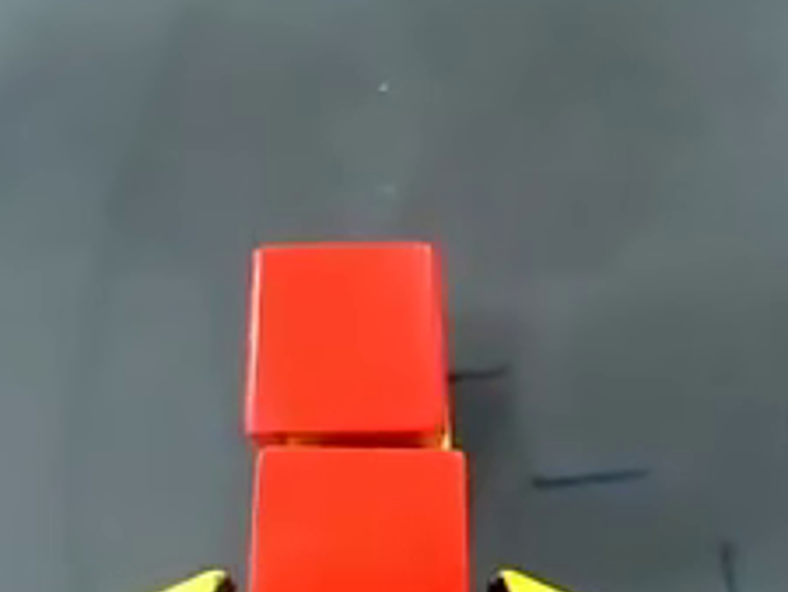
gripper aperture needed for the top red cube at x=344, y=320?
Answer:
2.9 centimetres
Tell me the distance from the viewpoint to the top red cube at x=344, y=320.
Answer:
11.2 centimetres
